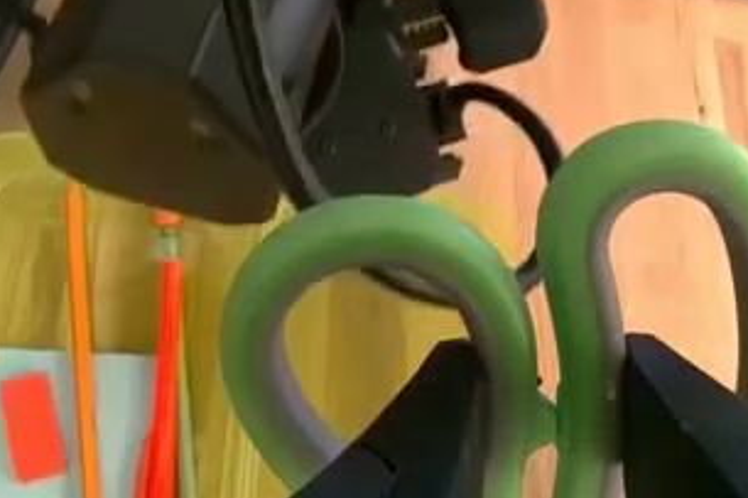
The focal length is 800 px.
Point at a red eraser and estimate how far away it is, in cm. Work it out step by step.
Position in the image: (30, 418)
Edge pixels: (22, 377), (42, 478)
Size in pixels = sqrt((42 - 22)^2 + (478 - 377)^2) = 103 px
Physical size: about 4.8 cm
Distance from the camera = focal length * physical size / size in pixels = 800 * 4.8 / 103 = 37.3 cm
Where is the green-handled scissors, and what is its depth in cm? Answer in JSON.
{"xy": [646, 158], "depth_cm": 10.0}
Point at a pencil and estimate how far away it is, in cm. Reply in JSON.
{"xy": [84, 403], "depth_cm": 37.2}
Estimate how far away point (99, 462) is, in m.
0.368
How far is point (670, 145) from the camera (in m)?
0.101
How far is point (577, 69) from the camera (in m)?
0.536
